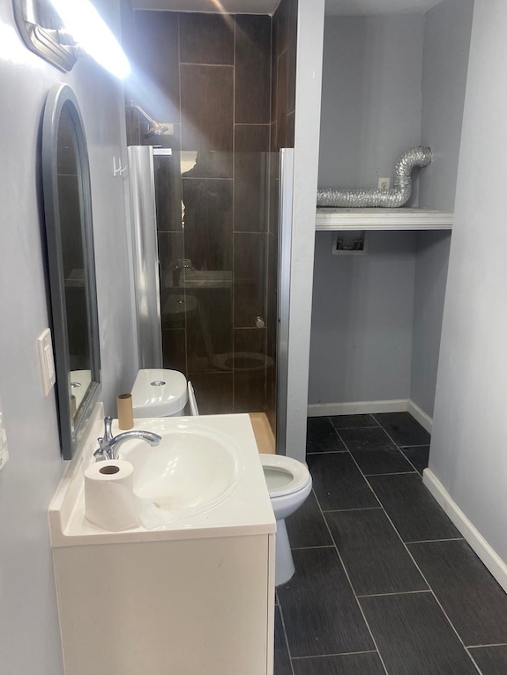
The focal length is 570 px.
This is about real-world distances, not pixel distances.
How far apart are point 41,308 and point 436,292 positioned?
2729 mm

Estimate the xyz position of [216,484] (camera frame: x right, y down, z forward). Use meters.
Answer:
(-0.10, 0.41, 1.59)

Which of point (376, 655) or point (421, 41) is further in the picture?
point (421, 41)

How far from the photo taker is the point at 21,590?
3.30ft

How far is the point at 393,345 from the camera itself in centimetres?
377

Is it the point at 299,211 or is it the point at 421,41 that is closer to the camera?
the point at 299,211

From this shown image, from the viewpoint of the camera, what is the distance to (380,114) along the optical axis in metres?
3.38

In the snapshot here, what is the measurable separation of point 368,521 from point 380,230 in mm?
1649

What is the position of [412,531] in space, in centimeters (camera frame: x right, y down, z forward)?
(73, 89, 258)

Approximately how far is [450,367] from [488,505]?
0.65m

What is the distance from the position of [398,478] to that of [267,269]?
1332 mm

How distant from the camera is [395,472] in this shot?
10.1ft

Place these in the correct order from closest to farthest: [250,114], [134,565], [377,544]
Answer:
[134,565] → [377,544] → [250,114]

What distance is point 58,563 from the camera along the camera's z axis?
1.26 metres

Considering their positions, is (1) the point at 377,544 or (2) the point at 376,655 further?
(1) the point at 377,544

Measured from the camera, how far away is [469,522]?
2504 mm

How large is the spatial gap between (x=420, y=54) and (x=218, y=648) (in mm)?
3284

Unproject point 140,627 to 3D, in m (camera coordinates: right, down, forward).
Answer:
(-0.27, 0.69, 1.33)

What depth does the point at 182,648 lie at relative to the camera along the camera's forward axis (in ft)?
4.46

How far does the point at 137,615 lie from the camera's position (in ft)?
4.35

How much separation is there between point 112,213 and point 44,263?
3.80ft

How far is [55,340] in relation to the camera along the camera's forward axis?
1.23 meters

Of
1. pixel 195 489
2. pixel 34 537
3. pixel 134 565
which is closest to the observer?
pixel 34 537
